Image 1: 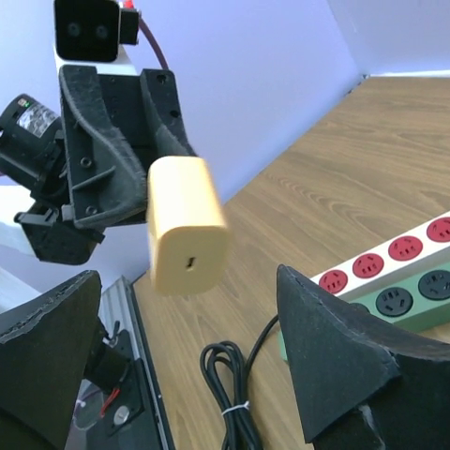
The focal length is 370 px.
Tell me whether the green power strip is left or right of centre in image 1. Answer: right
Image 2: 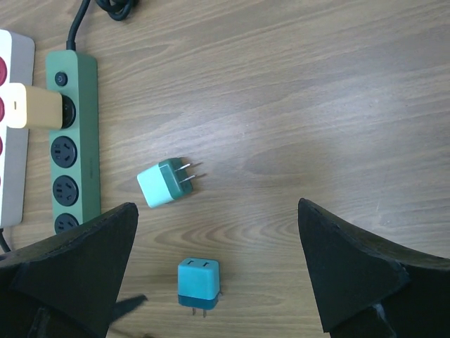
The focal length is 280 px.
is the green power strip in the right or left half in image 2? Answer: left
